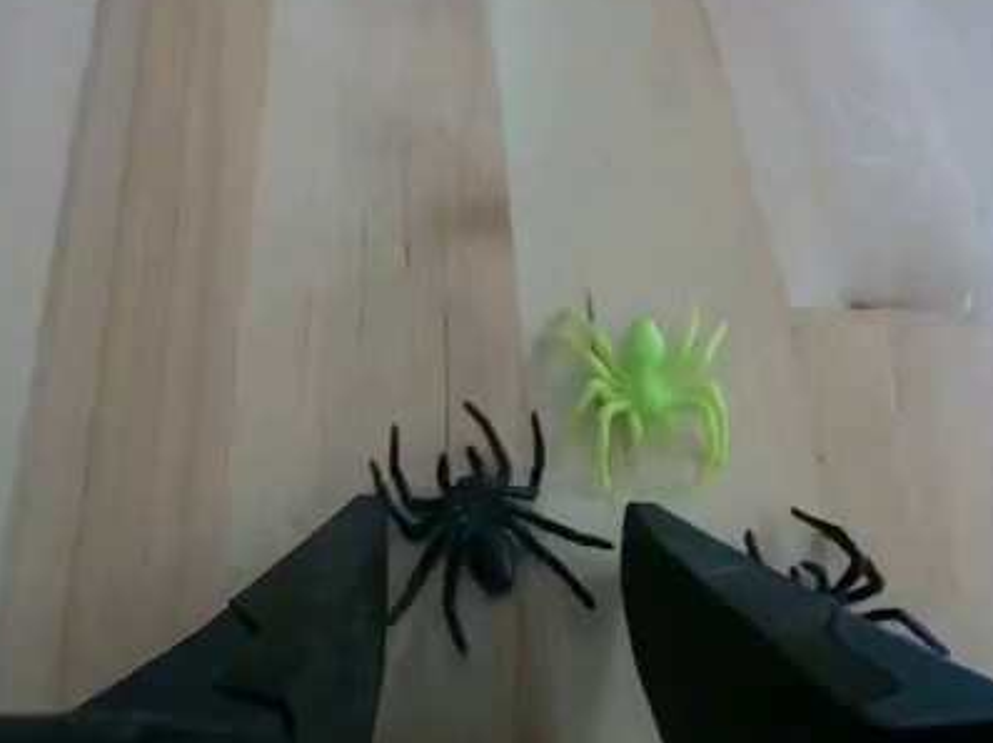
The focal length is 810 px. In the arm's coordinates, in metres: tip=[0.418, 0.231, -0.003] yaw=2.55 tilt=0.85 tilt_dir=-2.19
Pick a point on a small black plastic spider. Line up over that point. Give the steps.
Small black plastic spider: pixel (477, 522)
Where the gripper would land: (524, 552)
Offset right in the image ~ -0.006 m
Offset up in the image ~ 0.004 m
Image right, in the arm's axes = (cos(yaw), sin(yaw)) = (cos(2.55), sin(2.55)) = (-0.830, 0.558)
Image up, in the arm's axes = (-sin(yaw), cos(yaw)) = (-0.558, -0.830)
Move = offset right * image right + offset up * image up = -0.006 * (-0.830, 0.558) + 0.004 * (-0.558, -0.830) = (0.003, -0.007) m
Target = tip + move = (0.418, 0.231) + (0.003, -0.007) = (0.421, 0.224) m
Length of the move = sqrt(0.003**2 + (-0.007)**2) = 0.008 m
Lined up already (within 0.02 m)? 0.008 < 0.02, so yes
